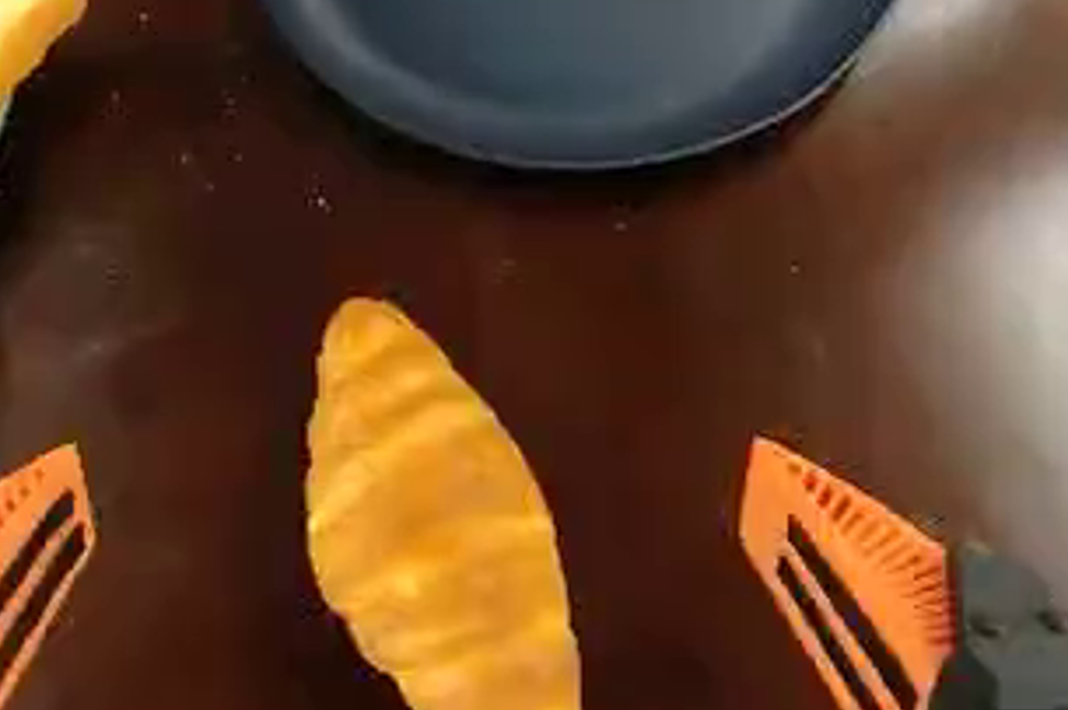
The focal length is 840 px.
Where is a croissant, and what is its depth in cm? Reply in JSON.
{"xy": [425, 508], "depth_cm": 22.2}
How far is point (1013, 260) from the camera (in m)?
0.279
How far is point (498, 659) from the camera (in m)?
0.216
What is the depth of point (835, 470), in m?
0.261
